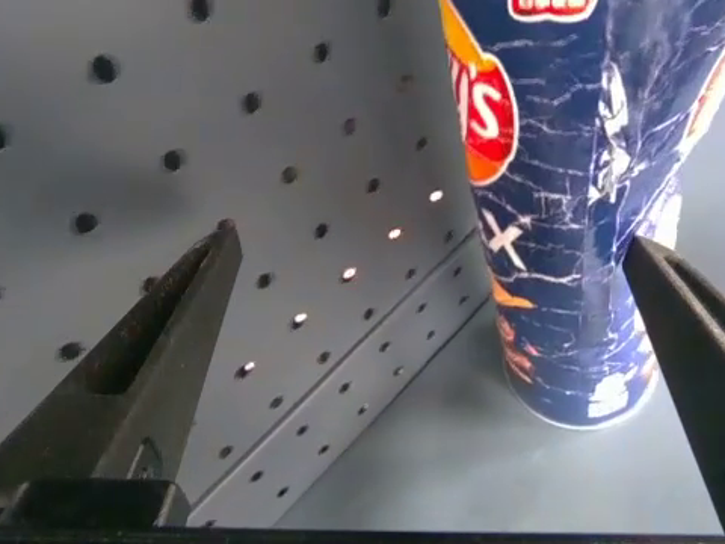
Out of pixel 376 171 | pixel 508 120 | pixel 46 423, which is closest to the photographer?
pixel 46 423

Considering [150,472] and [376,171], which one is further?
[376,171]

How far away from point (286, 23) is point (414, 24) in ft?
0.148

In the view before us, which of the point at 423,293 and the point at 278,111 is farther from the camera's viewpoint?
the point at 423,293

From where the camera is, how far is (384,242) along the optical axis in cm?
18.3

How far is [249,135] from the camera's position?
127 millimetres

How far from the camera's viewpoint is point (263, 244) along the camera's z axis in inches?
5.76

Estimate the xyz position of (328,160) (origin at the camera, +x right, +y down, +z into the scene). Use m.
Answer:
(-0.010, -0.033, 0.148)

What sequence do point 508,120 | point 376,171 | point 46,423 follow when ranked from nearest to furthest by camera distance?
point 46,423
point 508,120
point 376,171

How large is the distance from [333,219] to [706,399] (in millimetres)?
111

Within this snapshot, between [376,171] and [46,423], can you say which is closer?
[46,423]

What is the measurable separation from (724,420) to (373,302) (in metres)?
0.127

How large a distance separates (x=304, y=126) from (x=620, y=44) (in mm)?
80

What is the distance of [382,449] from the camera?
232 millimetres

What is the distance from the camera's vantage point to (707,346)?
8.8 centimetres

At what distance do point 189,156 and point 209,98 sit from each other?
1.4 centimetres

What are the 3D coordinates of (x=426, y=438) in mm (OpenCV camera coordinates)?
(31, 78, 230)

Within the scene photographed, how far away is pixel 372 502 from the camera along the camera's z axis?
21.8 cm

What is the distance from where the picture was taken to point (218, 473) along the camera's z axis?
17.9cm

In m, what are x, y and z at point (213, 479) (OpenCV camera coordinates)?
(-0.052, 0.074, 0.178)

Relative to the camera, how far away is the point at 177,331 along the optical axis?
3.66 inches

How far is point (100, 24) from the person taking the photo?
9.5 centimetres

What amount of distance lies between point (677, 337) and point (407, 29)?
0.360 feet
